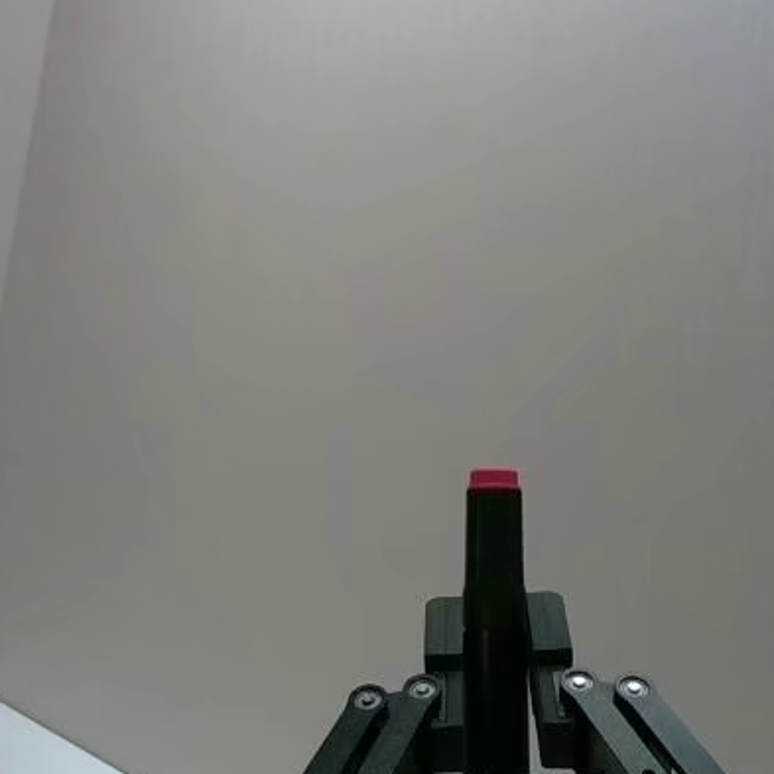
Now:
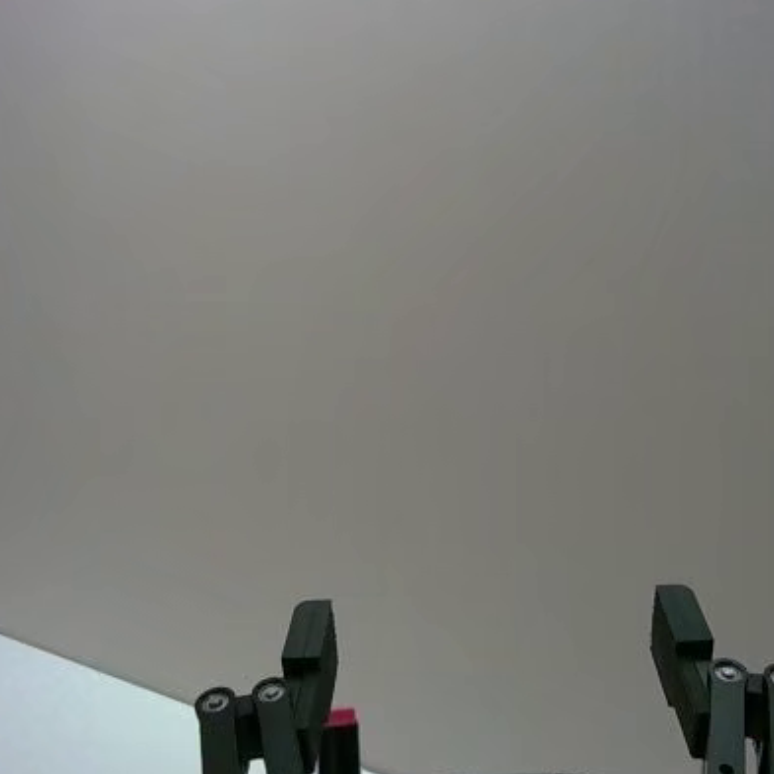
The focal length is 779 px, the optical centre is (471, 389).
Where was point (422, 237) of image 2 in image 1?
[520, 357]
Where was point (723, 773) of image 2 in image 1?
on the gripper
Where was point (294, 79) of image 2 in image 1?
[404, 192]
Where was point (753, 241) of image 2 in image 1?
out of view
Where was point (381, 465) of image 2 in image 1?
[455, 592]
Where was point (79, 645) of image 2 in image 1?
[114, 746]
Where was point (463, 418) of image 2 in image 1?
[549, 551]
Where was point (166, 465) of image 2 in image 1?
[229, 566]
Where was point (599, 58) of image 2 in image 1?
[721, 192]
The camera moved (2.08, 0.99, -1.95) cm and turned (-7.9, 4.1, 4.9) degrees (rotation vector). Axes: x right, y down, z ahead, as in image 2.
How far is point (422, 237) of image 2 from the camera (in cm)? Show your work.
Same point in image 1: (520, 357)
Lens distortion: small
Without the rotation = (520, 357) rotated by (7.9, -4.1, -4.9) degrees = (457, 247)
Parallax in x = 457 - 422 = 35 px
Pixels from centre = 457 - 471 = -14 px
Depth = (focal length · move right - pixels from centre · move ahead) / parallax = (779 · 2.08 - (-14) · (-1.95)) / 35 = (1620.32 - 27.3) / 35 = 1593.02 / 35 = 45.5 cm
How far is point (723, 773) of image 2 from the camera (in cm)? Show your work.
Same point in image 1: it moves with the camera, so can't triangulate
Depth by eye ≈ 12.5 cm
